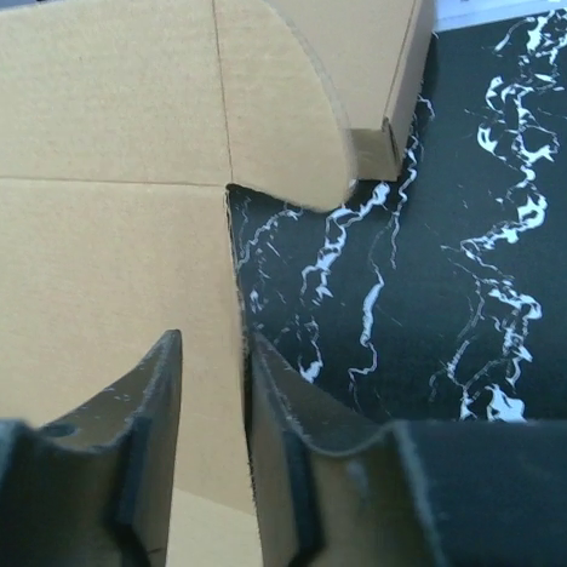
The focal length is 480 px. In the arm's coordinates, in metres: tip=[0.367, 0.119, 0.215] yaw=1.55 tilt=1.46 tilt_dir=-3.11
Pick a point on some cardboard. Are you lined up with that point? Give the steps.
Cardboard: at (367, 33)
Going straight down, the gripper lands at: (346, 467)
Error right in the picture ≈ 0.081 m
Error up in the picture ≈ 0.316 m
Picture right, in the arm's axes = (cos(yaw), sin(yaw)) = (cos(1.55), sin(1.55)) = (0.021, 1.000)
Picture up, in the arm's axes = (-sin(yaw), cos(yaw)) = (-1.000, 0.021)
Move = error right × picture right + error up × picture up = 0.081 × (0.021, 1.000) + 0.316 × (-1.000, 0.021) = (-0.314, 0.088) m
New position = tip + move = (0.367, 0.119) + (-0.314, 0.088) = (0.053, 0.207) m
Length of the move = √((-0.314)² + 0.088²) = 0.326 m
Lined up (within 0.02 m)? 0.326 ≥ 0.02, so no
